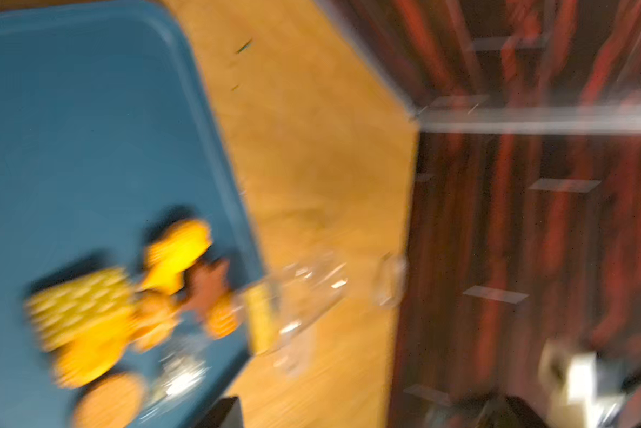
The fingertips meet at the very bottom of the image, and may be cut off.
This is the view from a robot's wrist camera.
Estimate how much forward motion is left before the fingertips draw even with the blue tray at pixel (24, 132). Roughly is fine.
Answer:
roughly 14 centimetres
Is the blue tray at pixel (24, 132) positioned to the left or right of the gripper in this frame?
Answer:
left
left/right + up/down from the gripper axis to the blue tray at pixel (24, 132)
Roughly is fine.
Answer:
left: 19 centimetres, up: 3 centimetres
